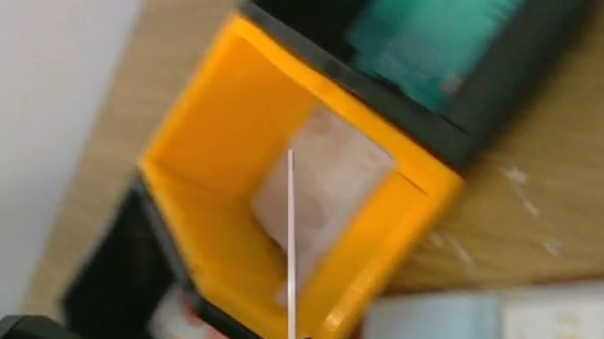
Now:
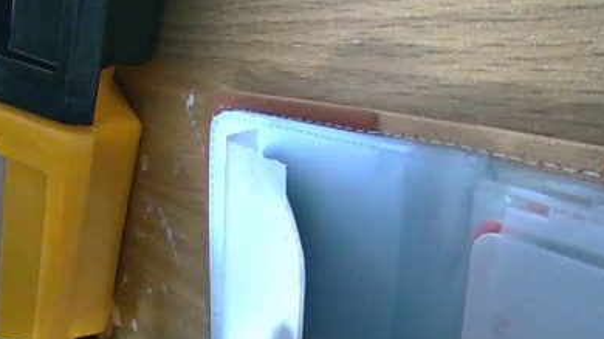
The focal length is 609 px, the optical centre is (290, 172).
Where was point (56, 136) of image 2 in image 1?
[447, 172]
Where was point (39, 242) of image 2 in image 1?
[387, 236]
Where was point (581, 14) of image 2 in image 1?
out of view
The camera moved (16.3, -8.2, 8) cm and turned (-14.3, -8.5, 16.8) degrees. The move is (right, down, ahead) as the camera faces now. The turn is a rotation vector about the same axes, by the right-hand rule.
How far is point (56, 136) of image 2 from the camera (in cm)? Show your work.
Same point in image 1: (447, 172)
Lens distortion: small
With the camera's turn undone = (447, 172) rotated by (14.3, 8.5, -16.8) degrees = (525, -50)
Shift in x = 525 - 56 = 469 px
Pixels from centre = 525 - 290 = 235 px
Depth = (focal length * move right - pixels from centre * move ahead) / shift = (609 * 16.3 - 235 * 8) / 469 = (9926.7 - 1880) / 469 = 8046.7 / 469 = 17.2 cm
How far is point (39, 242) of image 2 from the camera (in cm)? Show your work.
Same point in image 1: (387, 236)
Lens distortion: small
With the camera's turn undone = (387, 236) rotated by (14.3, 8.5, -16.8) degrees = (476, 38)
Shift in x = 476 - 39 = 437 px
Pixels from centre = 476 - 290 = 186 px
Depth = (focal length * move right - pixels from centre * move ahead) / shift = (609 * 16.3 - 186 * 8) / 437 = (9926.7 - 1488) / 437 = 8438.7 / 437 = 19.3 cm
